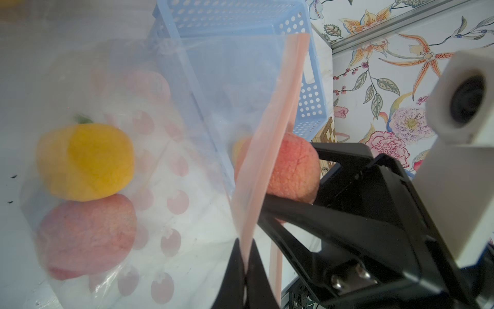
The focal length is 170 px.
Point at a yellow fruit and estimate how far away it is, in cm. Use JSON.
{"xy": [85, 155], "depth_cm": 14.0}
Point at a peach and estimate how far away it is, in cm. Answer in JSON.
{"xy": [86, 232], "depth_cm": 15.3}
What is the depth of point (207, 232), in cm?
27.0
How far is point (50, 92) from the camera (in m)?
0.16
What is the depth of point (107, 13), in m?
0.19
